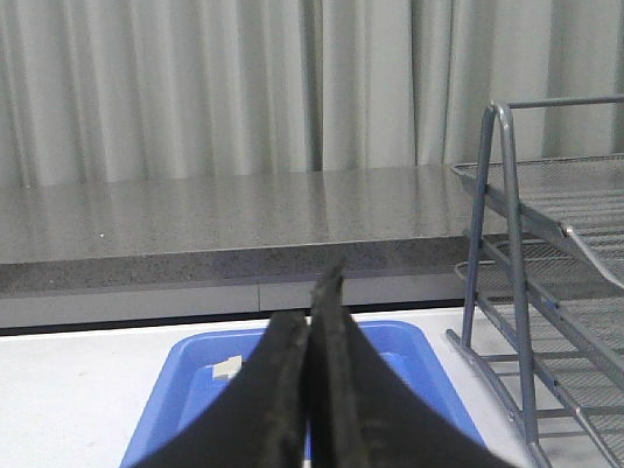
The blue tray located at <425, 351> closer than 0.34 metres to the lens? Write 1 for yes and 0 for no.
0

Depth of the point at <268, 153> minus depth of the point at <26, 449> (meters)?
about 0.804 metres

The point at <400, 336> further away than the point at <520, 252>? Write 1 for yes and 0 for no.
1

Determine the distance from the blue tray located at <425, 351> to the point at <26, 449>. (Unit: meters)
about 0.368 metres

Is the gap between the camera and the point at <346, 127> smaller than 3 metres? Write 1 for yes and 0 for no.
1

The point at <524, 65> — depth (meters)?
about 1.239 metres

What's the distance to the point at <11, 102> from the camera position (meters)?
about 1.249 metres

I need the actual distance from the point at <346, 127> to the point at <400, 336>, not the on-screen one. (Unit: meters)
about 0.749 metres

